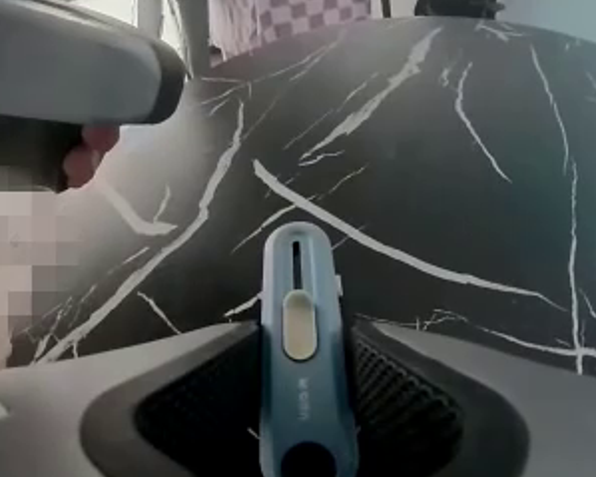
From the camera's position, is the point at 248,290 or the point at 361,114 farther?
the point at 361,114

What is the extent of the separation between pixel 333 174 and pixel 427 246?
7.3cm

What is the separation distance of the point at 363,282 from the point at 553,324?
8.6cm

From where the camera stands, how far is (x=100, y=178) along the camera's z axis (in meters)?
0.212

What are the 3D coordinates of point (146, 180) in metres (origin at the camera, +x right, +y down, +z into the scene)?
(-0.110, -0.039, 0.203)

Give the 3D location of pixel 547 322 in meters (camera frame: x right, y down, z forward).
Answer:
(0.104, 0.040, 0.107)

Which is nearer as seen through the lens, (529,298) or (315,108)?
(529,298)

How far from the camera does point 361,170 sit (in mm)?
181

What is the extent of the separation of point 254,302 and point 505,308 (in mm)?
109

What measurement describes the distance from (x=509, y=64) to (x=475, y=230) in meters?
0.273

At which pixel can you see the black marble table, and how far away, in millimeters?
(573,192), 144 millimeters

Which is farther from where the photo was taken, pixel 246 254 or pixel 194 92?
pixel 194 92

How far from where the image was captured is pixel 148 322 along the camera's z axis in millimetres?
134

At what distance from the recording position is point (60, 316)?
0.453 feet

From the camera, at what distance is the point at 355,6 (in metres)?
1.228

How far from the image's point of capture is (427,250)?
0.458 ft

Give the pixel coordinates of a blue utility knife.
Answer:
(307,352)

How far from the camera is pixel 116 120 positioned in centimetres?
7.2

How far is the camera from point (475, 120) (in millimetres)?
200
